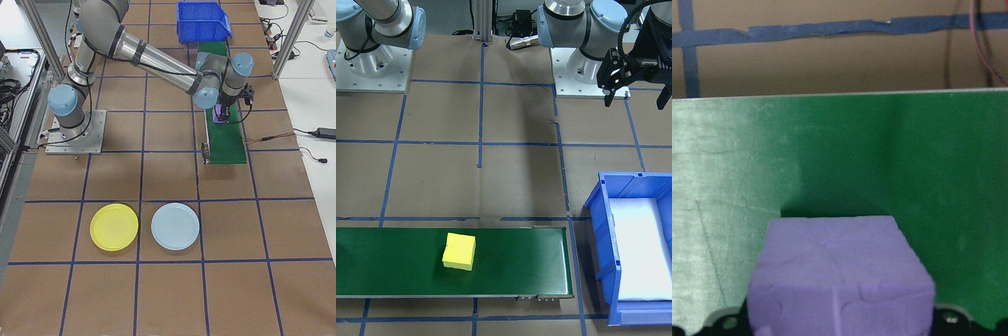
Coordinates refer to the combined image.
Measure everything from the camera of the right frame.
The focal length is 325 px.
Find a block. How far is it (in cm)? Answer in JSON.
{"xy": [841, 280], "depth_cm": 11.4}
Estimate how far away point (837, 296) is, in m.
0.111
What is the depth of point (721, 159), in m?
0.160
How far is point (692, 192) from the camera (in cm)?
16.5
